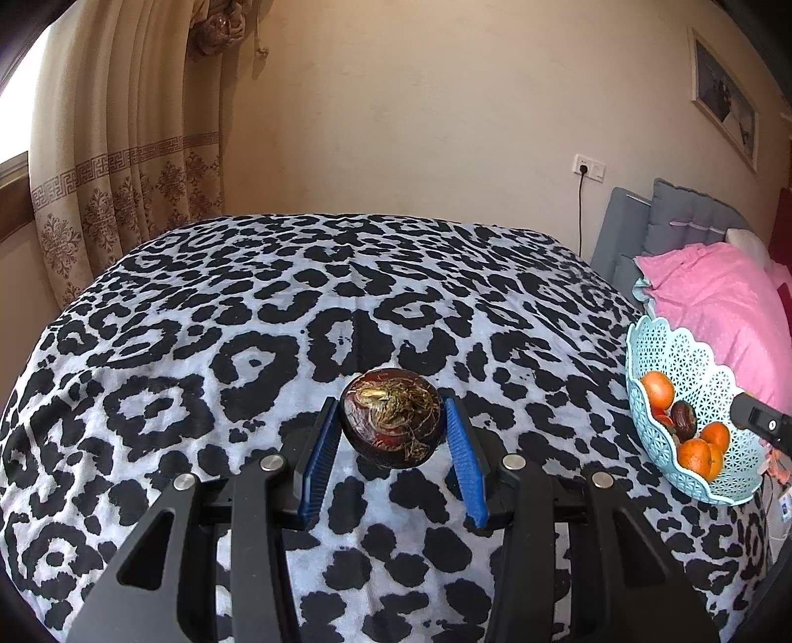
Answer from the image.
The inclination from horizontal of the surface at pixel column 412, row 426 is 39 deg.
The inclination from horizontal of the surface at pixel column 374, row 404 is 21 deg.
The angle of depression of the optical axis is 39 deg.
